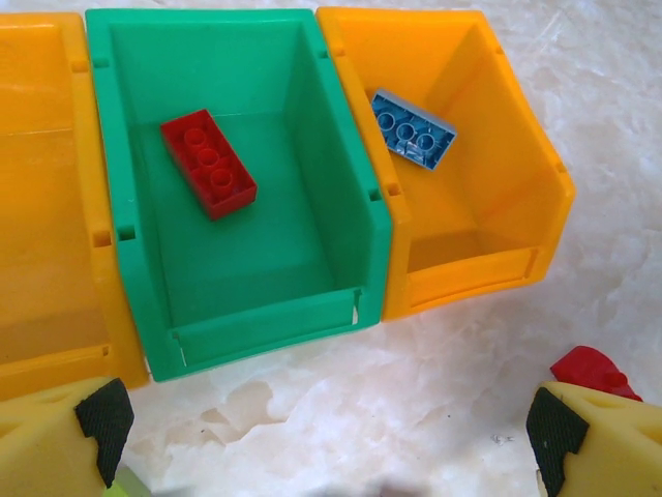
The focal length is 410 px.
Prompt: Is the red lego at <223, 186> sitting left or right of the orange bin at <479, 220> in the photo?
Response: Left

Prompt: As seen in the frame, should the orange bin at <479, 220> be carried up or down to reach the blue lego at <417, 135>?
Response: Up

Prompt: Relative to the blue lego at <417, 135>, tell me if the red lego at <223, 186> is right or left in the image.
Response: Left

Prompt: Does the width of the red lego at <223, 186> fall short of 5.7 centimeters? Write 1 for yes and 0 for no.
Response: 1

